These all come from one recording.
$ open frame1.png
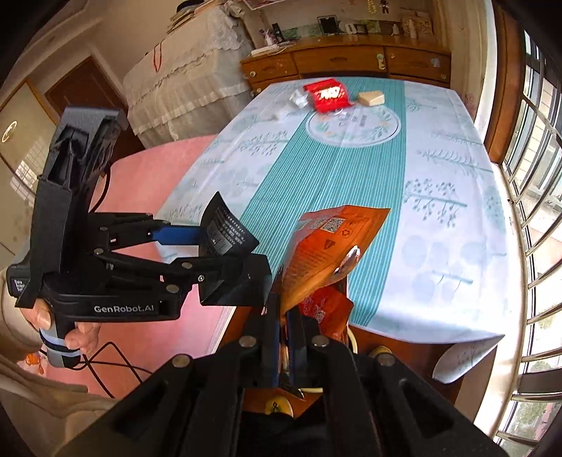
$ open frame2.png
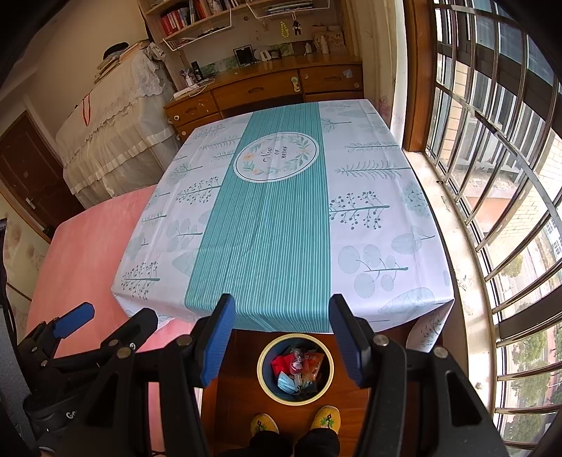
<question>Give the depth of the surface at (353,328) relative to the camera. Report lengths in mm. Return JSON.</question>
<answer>{"answer_mm": 83}</answer>
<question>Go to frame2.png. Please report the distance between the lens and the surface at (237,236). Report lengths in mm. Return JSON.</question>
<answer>{"answer_mm": 364}</answer>
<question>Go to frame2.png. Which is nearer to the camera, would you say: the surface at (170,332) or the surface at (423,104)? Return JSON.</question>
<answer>{"answer": "surface at (170,332)"}</answer>
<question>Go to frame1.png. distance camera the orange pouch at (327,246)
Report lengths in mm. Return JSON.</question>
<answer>{"answer_mm": 122}</answer>
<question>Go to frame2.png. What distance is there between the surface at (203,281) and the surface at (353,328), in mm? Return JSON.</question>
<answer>{"answer_mm": 295}</answer>
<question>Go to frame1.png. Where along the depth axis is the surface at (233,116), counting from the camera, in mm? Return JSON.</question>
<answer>{"answer_mm": 1247}</answer>
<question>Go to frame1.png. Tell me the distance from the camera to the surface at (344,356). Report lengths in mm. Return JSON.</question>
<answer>{"answer_mm": 68}</answer>
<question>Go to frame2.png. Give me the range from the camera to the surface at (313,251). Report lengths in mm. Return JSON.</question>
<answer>{"answer_mm": 316}</answer>
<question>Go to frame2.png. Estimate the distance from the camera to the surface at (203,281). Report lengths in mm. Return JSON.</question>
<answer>{"answer_mm": 331}</answer>
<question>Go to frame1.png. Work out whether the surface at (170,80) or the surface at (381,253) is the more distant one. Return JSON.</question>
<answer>{"answer": "surface at (170,80)"}</answer>
